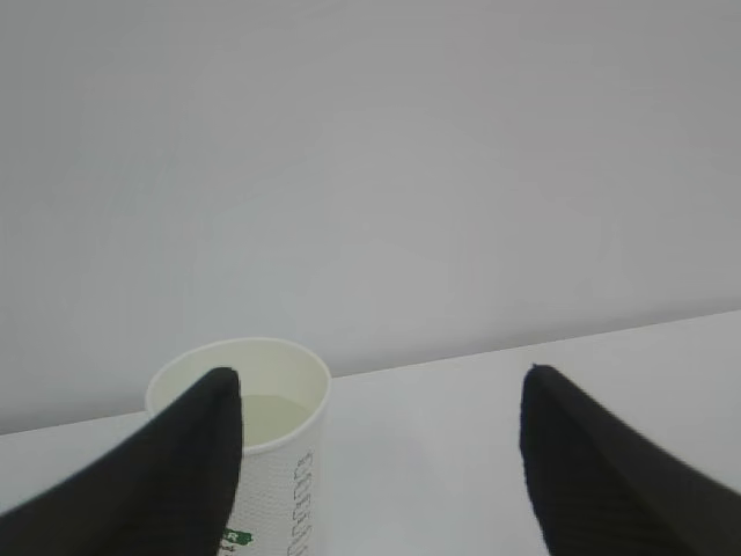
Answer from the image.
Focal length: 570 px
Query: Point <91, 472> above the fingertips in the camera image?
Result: No.
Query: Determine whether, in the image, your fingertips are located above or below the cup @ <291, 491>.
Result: The fingertips appear above the cup @ <291, 491> in the image.
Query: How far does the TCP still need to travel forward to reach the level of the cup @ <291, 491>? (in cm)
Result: That'd be 10.1 cm.
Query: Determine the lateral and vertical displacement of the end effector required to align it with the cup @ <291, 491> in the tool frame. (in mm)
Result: Move the gripper 38 mm to the left and 117 mm down.
